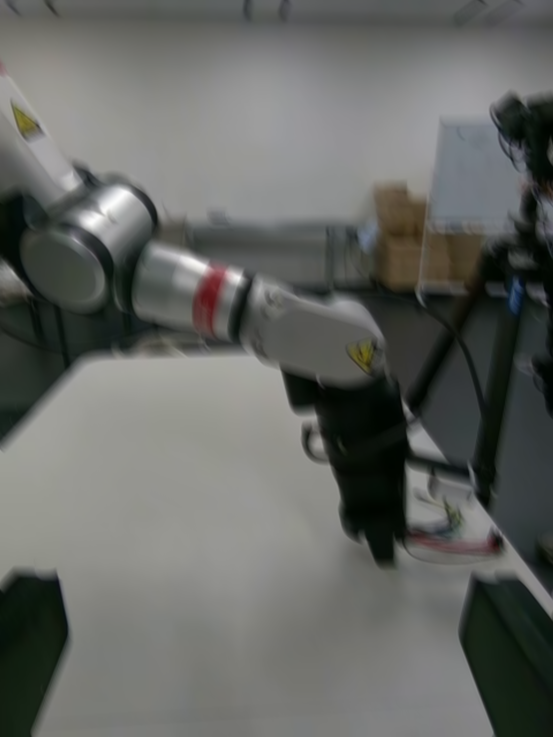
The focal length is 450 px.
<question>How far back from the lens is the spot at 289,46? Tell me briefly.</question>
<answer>4.47 m.</answer>
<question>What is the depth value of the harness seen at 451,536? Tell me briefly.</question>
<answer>The harness seen at 451,536 sits about 0.54 m away.</answer>
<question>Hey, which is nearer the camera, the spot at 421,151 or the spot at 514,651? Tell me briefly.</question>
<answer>I'd say the spot at 514,651.</answer>
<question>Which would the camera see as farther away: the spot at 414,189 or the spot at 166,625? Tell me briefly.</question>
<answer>The spot at 414,189 is deeper.</answer>
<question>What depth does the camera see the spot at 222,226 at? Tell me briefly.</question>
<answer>4.73 m or so.</answer>
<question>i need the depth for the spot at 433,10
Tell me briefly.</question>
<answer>The spot at 433,10 sits about 4.41 m away.</answer>
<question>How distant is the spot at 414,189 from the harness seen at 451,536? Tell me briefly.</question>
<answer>Estimated: 5.10 m.</answer>
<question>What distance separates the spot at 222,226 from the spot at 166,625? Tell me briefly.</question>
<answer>Estimated: 4.66 m.</answer>
